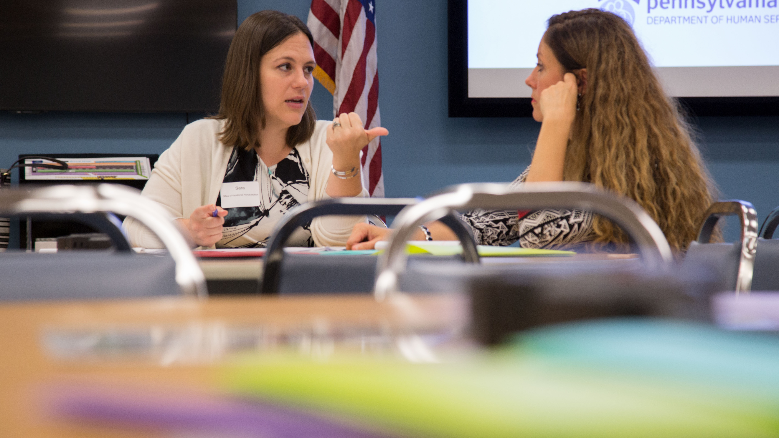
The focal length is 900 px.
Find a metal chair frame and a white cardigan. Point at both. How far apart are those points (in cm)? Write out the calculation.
Metal chair frame: pixel (521, 201), depth ≈ 116.2 cm
White cardigan: pixel (208, 170), depth ≈ 228.2 cm
Difference across the image ≈ 63.5 cm
Depth difference = 228.2 − 116.2 = 112.0 cm
Straight-line distance = √(difference across the image² + depth difference²) = √(63.5² + 112.0²) = 128.7 cm
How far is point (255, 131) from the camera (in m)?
2.330
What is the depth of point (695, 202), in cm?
185.8
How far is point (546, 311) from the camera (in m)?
0.821
